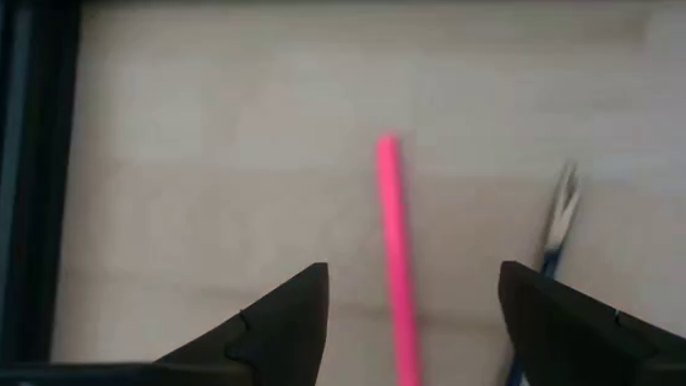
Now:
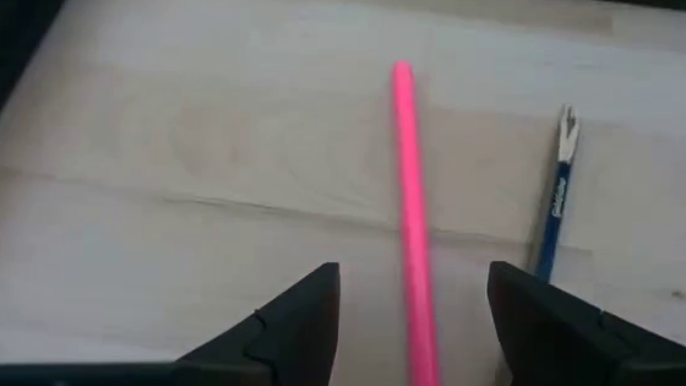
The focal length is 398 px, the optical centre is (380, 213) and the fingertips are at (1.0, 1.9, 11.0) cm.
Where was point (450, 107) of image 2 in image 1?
[438, 178]
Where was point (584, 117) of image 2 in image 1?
[592, 171]
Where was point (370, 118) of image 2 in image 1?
[357, 198]
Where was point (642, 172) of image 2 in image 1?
[650, 241]
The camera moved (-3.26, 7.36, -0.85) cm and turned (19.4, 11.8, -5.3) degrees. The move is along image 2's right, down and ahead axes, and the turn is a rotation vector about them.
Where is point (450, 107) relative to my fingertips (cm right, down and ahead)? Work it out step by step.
In image 1: (438, 178)
Lens distortion: small
Corrected for the turn = (438, 178) rotated by (-19.4, -11.8, 5.3) degrees = (352, 317)
Shift in y = 317 - 107 = 210 px
Pixels from centre = 317 - 213 = 104 px
Depth = (focal length * move down - pixels from centre * move ahead) / shift = (398 * 7.36 - 104 * (-0.85)) / 210 = (2929.28 - (-88.4)) / 210 = 3017.68 / 210 = 14.4 cm
Right of the camera = (x - centre x) * depth / focal length = (450 - 380) * 14.4 / 398 = 2.5 cm
Down from the camera = (y - centre y) * depth / focal length = (107 - 213) * 14.4 / 398 = -3.8 cm
From the fingertips = (right, down, depth) - fingertips = (2.5, -3.8, 14.4) - (1.0, 1.9, 11.0) = (1.5, -5.7, 3.4) cm
If I closed now, would that point be between the fingertips? no
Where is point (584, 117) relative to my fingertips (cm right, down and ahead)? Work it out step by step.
In image 1: (592, 171)
Lens distortion: small
Corrected for the turn = (592, 171) rotated by (-19.4, -11.8, 5.3) degrees = (497, 321)
Shift in y = 321 - 117 = 204 px
Pixels from centre = 321 - 213 = 108 px
Depth = (focal length * move down - pixels from centre * move ahead) / shift = (398 * 7.36 - 108 * (-0.85)) / 204 = (2929.28 - (-91.8)) / 204 = 3021.08 / 204 = 14.8 cm
Right of the camera = (x - centre x) * depth / focal length = (584 - 380) * 14.8 / 398 = 7.6 cm
Down from the camera = (y - centre y) * depth / focal length = (117 - 213) * 14.8 / 398 = -3.6 cm
From the fingertips = (right, down, depth) - fingertips = (7.6, -3.6, 14.8) - (1.0, 1.9, 11.0) = (6.6, -5.5, 3.8) cm
If I closed now, would that point be between the fingertips? no
